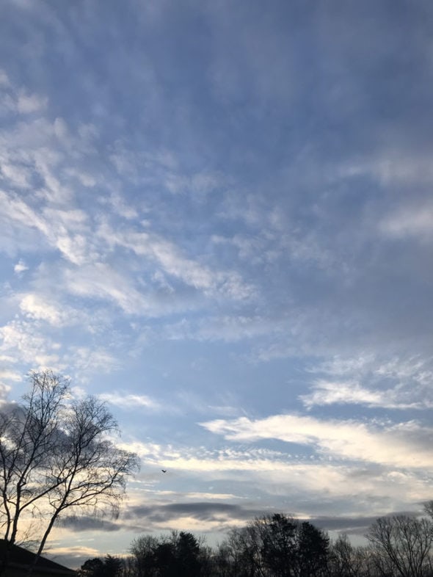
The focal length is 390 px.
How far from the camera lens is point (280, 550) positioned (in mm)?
78000

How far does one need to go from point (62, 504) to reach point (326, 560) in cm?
7140

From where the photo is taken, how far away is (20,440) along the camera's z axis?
94.2ft

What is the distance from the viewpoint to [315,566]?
256 ft

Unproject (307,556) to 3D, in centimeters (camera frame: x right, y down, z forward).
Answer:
(1806, 5287, 7781)

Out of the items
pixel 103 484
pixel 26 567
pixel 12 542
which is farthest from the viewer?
pixel 26 567

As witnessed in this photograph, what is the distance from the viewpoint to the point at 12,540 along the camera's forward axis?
2633cm

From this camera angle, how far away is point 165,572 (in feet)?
252

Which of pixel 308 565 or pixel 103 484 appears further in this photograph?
pixel 308 565

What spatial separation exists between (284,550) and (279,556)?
1.44 meters

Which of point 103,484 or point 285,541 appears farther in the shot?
point 285,541

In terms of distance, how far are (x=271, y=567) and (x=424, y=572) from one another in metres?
30.3

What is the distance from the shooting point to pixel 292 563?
7688cm

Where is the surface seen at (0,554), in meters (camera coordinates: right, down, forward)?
(-19.56, 24.07, 35.62)

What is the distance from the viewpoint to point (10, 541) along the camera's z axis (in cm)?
2633

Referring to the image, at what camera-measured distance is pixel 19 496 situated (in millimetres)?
27453

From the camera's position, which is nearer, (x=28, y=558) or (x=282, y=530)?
(x=28, y=558)

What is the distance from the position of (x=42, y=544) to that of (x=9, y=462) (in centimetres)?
672

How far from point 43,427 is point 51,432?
785 millimetres

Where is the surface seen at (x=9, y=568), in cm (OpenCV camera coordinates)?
(-2241, 3038, 4272)

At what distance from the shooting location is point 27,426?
96.1 feet

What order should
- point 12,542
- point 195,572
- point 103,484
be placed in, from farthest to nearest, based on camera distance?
point 195,572, point 103,484, point 12,542

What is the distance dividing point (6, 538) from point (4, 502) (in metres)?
2.47
